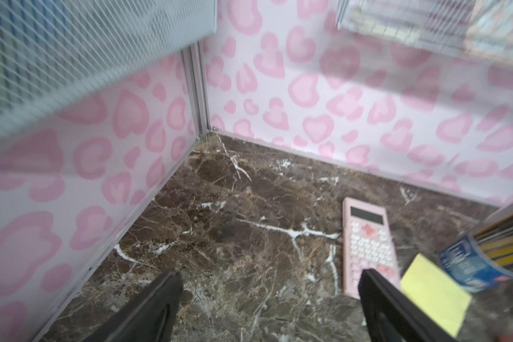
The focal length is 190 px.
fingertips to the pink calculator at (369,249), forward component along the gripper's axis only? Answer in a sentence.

Measured along the approach axis, the fingertips are short of the pink calculator at (369,249) by 15.9cm.

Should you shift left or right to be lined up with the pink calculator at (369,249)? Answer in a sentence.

The lateral correction needed for the pink calculator at (369,249) is to the right.

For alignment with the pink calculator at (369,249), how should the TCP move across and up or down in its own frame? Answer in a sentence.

To line the gripper up with the pink calculator at (369,249) in its own frame, it should move 15.9cm to the right and 15.8cm down.

